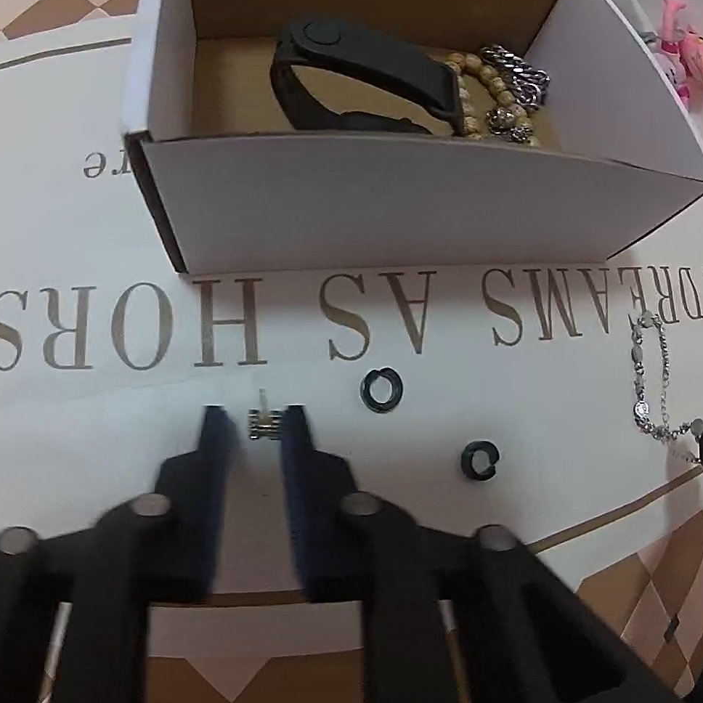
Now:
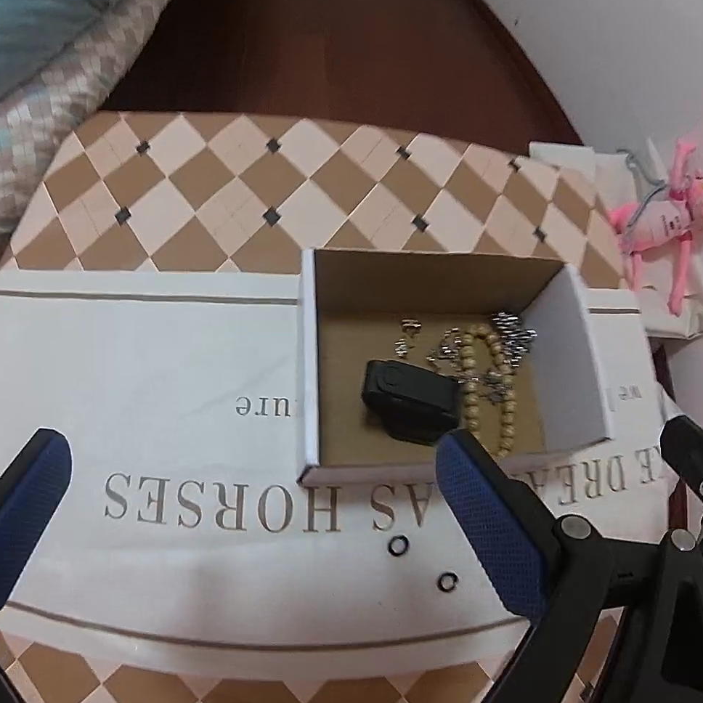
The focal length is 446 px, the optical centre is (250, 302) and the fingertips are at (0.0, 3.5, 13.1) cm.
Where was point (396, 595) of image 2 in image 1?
[386, 488]
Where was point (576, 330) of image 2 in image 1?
[618, 33]
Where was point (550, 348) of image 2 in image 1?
[577, 80]
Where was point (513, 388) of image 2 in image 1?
[535, 135]
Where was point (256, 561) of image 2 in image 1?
[108, 422]
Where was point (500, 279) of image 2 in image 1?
out of view
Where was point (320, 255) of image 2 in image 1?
out of view
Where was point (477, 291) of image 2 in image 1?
[453, 0]
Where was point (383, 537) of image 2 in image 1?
[351, 373]
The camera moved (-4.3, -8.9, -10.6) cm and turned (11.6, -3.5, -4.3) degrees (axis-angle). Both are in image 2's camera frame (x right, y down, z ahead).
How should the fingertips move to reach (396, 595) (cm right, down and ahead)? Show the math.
Match in image 1: (386, 488)
Lens distortion: too large to triangulate
Estimated depth ≈ 21.4 cm
Right of the camera ≈ 8.7 cm
Down from the camera ≈ 17.5 cm
From the fingertips = (right, down, depth) - fingertips = (8.7, 17.5, 21.4) - (0.0, 3.5, 13.1) = (8.7, 14.0, 8.3) cm
If I closed now, would that point be between the fingertips? no
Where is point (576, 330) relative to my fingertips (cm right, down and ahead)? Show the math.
Match in image 1: (618, 33)
Lens distortion: too large to triangulate
Estimated depth ≈ 22.6 cm
Right of the camera ≈ 20.6 cm
Down from the camera ≈ 1.8 cm
From the fingertips = (right, down, depth) - fingertips = (20.6, 1.8, 22.6) - (0.0, 3.5, 13.1) = (20.6, -1.7, 9.5) cm
If I closed now, would that point be between the fingertips? no
